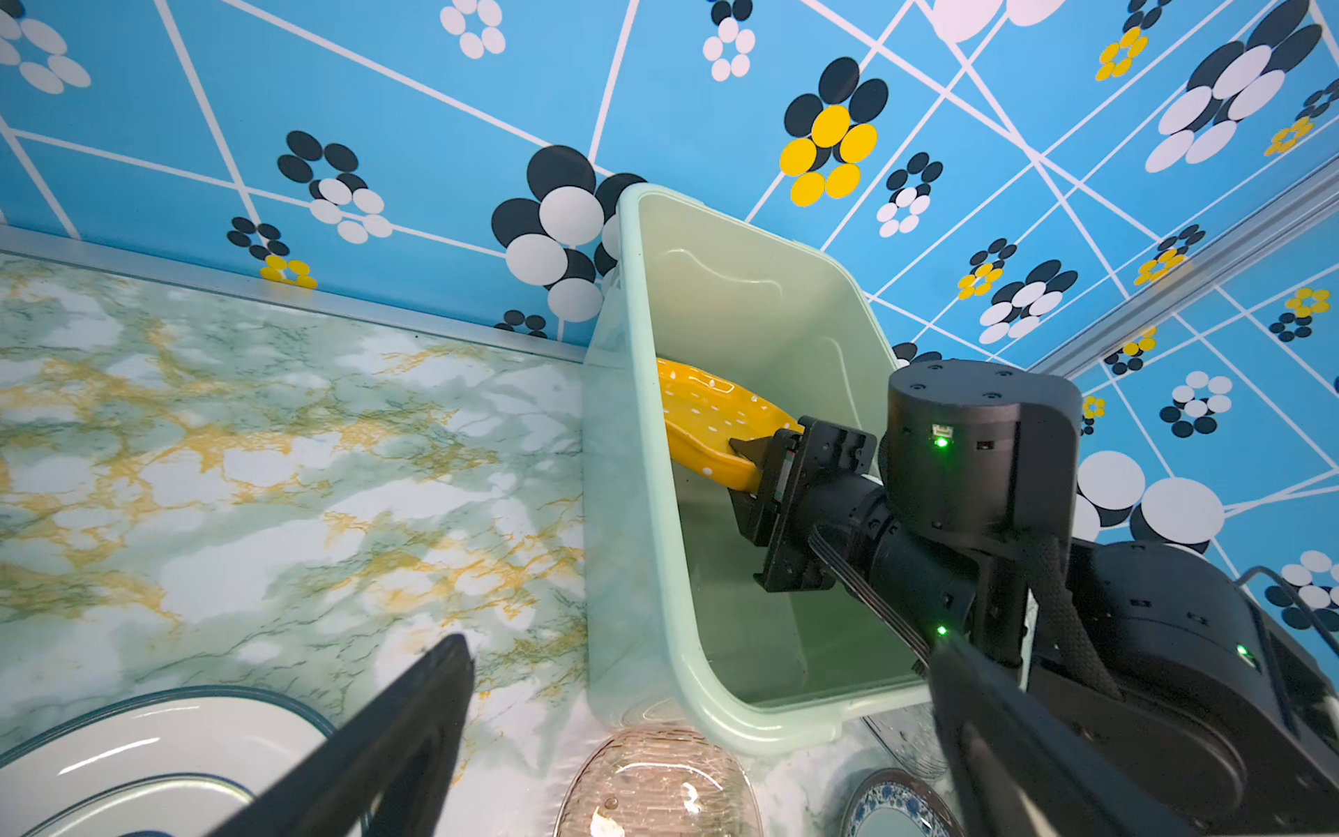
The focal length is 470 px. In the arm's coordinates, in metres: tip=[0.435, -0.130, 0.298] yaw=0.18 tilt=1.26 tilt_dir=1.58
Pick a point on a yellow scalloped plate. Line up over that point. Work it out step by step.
Yellow scalloped plate: at (699, 437)
Spot straight below the gripper: (469, 792)
Offset right in the image ≈ 0.079 m
Offset up in the image ≈ 0.176 m
Image right, in the arm's axes = (cos(yaw), sin(yaw)) = (cos(0.18), sin(0.18)) = (0.984, 0.179)
Image up, in the arm's axes = (-sin(yaw), cos(yaw)) = (-0.179, 0.984)
Move = offset right · image right + offset up · image up = 0.079 · (0.984, 0.179) + 0.176 · (-0.179, 0.984) = (0.046, 0.187) m
New position = tip + move = (0.435, -0.130) + (0.046, 0.187) = (0.481, 0.057) m
Length of the move = √(0.046² + 0.187²) = 0.193 m
Already lined up (within 0.02 m)? 0.193 ≥ 0.02, so no
